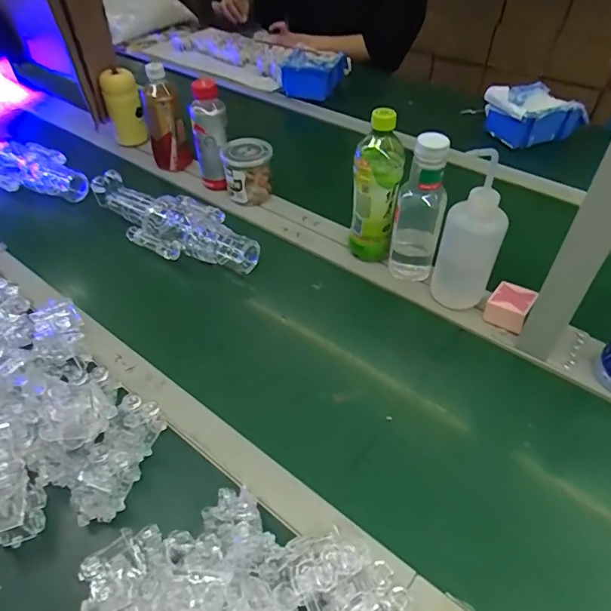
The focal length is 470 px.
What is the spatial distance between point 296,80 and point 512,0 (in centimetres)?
173.0

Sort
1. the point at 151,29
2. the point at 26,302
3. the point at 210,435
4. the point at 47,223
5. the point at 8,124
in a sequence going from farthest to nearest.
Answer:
1. the point at 151,29
2. the point at 8,124
3. the point at 47,223
4. the point at 26,302
5. the point at 210,435

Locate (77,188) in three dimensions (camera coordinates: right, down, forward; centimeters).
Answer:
(-40.1, -20.5, 83.0)

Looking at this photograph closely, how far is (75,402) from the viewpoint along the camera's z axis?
473 mm

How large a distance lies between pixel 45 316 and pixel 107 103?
580mm

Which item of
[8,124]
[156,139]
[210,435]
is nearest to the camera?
[210,435]

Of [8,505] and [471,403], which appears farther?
[471,403]

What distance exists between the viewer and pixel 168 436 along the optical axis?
514 millimetres

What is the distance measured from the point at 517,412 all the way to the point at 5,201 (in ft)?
3.098

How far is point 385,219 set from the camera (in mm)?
658

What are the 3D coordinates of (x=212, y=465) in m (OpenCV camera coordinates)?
(-0.097, 0.167, 0.493)

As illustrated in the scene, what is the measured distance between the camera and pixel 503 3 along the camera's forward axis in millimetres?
2277

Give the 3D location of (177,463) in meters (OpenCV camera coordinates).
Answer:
(-0.136, 0.168, 0.501)

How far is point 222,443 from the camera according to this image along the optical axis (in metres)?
0.512

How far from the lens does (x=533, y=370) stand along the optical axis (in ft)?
1.885

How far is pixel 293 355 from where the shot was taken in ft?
1.875

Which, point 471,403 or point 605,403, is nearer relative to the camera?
point 605,403

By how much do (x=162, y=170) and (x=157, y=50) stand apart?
72.1 cm

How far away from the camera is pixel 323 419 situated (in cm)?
54.7

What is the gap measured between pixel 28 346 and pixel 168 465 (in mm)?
230

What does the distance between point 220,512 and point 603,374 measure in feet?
1.509

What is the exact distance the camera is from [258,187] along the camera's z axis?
815mm

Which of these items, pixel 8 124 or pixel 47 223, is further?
pixel 8 124
